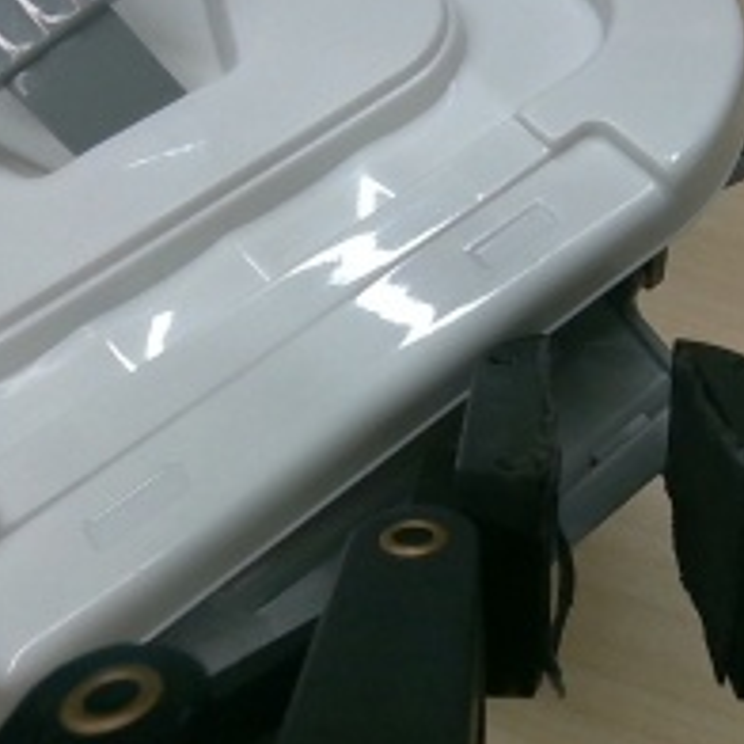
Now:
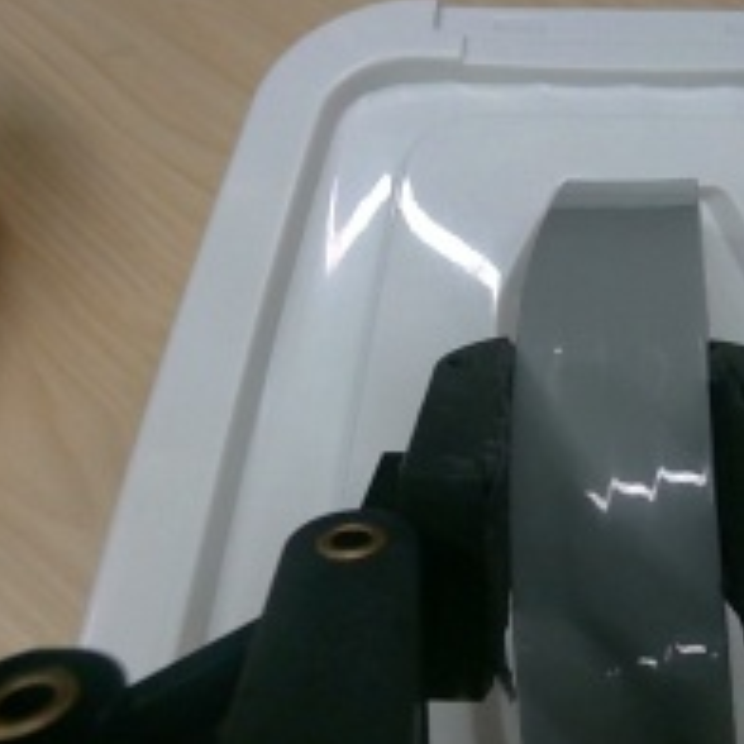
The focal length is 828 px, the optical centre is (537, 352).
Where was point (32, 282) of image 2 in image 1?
out of view
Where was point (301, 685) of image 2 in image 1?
on the gripper
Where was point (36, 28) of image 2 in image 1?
out of view
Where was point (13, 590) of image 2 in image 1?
out of view
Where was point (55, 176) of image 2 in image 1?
out of view
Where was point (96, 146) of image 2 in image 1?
out of view
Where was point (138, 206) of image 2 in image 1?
out of view
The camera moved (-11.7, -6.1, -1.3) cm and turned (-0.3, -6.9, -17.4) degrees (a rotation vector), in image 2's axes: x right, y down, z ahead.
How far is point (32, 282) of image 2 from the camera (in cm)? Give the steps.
Match in image 1: out of view, so can't triangulate
Depth ≈ 31.9 cm
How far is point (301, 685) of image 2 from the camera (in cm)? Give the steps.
Match in image 1: it moves with the camera, so can't triangulate
Depth ≈ 5.5 cm
